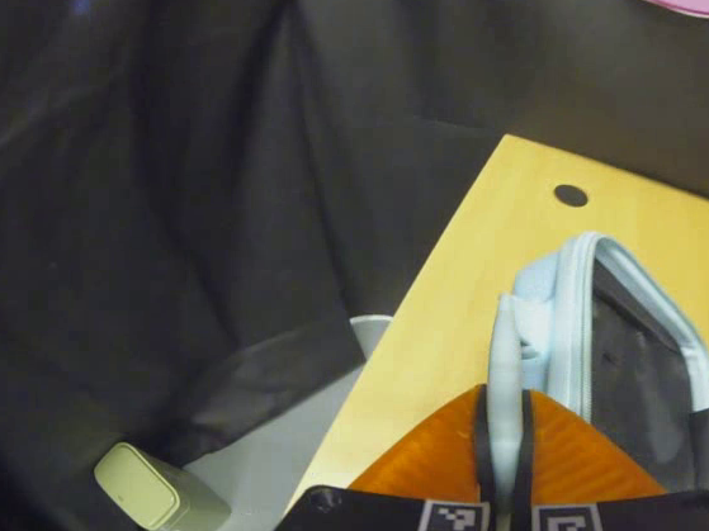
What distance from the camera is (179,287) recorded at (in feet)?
2.32

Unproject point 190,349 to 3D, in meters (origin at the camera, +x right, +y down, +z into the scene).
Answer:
(-0.366, 0.200, 0.810)

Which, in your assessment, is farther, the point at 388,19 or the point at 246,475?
the point at 246,475

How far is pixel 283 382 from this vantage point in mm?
1045

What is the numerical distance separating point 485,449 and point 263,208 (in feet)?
2.27

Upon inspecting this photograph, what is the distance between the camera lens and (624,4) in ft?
1.09

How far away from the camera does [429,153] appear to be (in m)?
0.70

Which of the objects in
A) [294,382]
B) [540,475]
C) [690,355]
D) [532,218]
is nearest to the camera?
[540,475]

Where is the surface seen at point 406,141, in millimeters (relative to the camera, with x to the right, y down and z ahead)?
(83, -248, 687)

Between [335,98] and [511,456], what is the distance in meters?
0.67

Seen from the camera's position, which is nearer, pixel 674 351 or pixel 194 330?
pixel 674 351

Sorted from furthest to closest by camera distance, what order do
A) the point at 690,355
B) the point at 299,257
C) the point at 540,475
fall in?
the point at 299,257 → the point at 690,355 → the point at 540,475

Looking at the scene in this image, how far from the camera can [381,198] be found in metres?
0.80

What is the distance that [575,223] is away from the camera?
1.565 feet

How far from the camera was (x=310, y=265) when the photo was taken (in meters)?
0.88

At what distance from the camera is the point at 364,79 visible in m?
0.60

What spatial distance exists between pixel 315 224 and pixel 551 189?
468 mm

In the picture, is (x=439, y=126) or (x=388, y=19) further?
(x=439, y=126)

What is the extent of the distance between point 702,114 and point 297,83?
64.4 centimetres

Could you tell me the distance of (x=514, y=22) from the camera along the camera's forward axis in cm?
44.5

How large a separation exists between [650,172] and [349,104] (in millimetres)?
536

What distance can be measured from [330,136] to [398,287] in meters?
0.49

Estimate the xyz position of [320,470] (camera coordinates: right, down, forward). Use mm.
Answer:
(-45, 189, 300)
